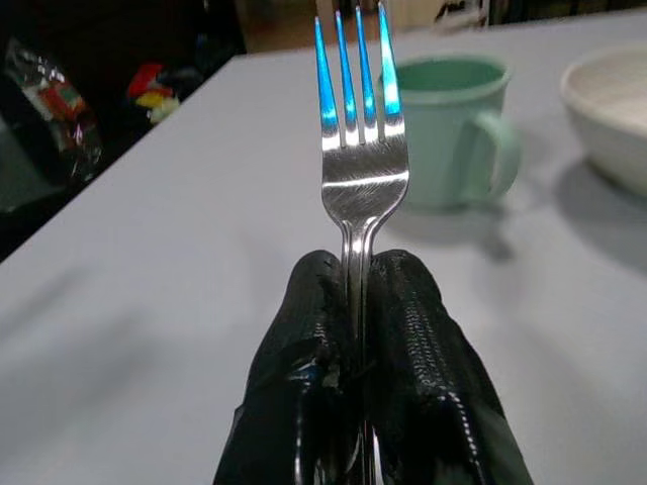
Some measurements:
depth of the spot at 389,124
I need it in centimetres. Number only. 11.8
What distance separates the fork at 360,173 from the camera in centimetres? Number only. 11.4
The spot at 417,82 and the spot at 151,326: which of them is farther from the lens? spot at 417,82
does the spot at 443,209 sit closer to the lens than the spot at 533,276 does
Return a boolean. false
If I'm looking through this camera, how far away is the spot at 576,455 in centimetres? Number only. 14.8
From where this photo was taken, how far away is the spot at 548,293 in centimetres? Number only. 20.8
